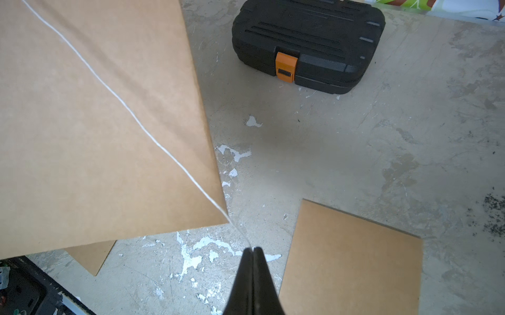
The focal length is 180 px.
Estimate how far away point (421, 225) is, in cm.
26.0
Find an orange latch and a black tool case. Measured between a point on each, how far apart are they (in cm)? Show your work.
Orange latch: at (284, 60), depth ≈ 30.6 cm
Black tool case: at (328, 33), depth ≈ 29.7 cm
Difference in the image plane ≈ 8.2 cm
Depth difference = 30.6 - 29.7 = 0.9 cm
Total distance = √(difference in the image plane² + depth difference²) = √(8.2² + 0.9²) = 8.2 cm
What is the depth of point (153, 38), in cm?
8.9
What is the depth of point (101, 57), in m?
0.093
